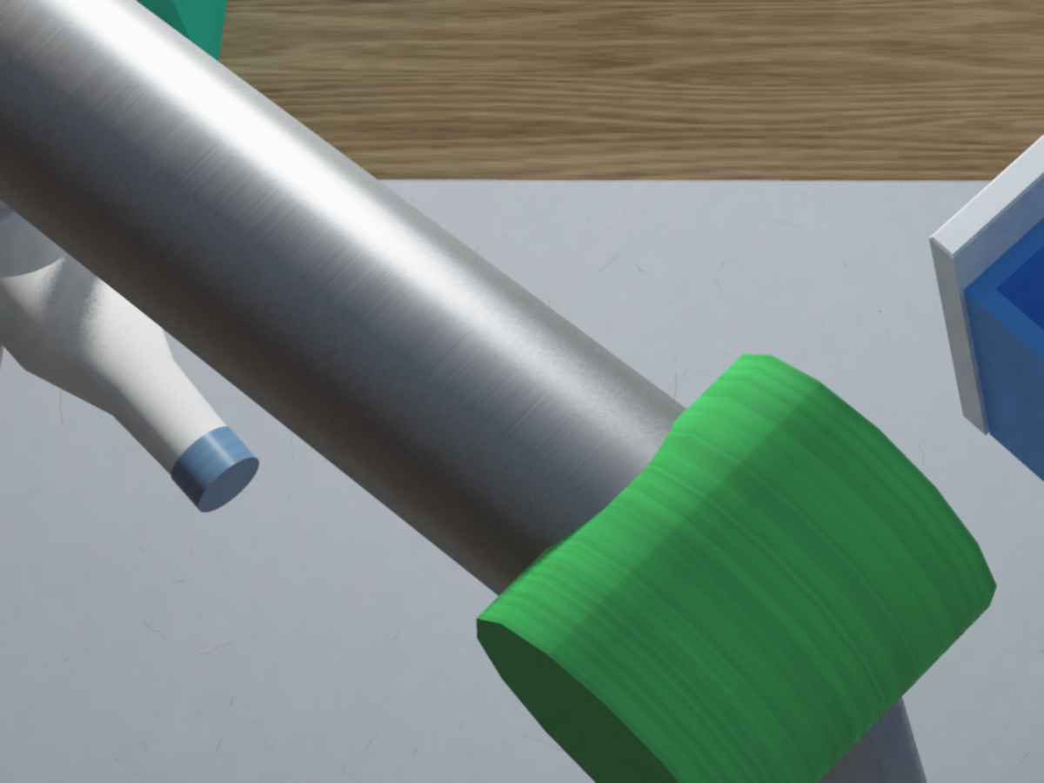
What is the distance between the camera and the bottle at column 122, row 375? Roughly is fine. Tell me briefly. Roughly 1.8 m from the viewpoint.
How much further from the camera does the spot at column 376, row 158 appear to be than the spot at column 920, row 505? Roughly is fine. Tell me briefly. Just about 1.6 m.
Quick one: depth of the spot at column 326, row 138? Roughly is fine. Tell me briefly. Looks like 3.0 m.
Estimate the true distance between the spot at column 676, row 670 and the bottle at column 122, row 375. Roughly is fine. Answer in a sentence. That's roughly 0.5 m.
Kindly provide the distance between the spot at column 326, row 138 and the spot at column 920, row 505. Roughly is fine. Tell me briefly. Looks like 1.6 m.
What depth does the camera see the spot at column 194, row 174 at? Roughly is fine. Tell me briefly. Around 1.5 m.
